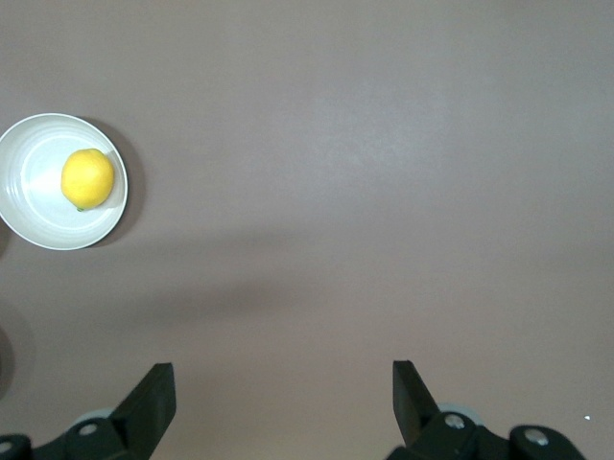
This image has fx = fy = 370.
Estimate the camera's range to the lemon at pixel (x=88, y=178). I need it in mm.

Estimated at 499mm.

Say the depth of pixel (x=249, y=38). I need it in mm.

Somewhere near 541mm.

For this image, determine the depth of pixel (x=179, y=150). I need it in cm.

Roughly 55.7cm from the viewpoint.

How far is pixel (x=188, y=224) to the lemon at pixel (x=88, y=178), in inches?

I'd say 5.8in.

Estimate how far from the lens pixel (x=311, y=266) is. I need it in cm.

58.2cm or so.

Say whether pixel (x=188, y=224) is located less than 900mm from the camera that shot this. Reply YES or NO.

YES

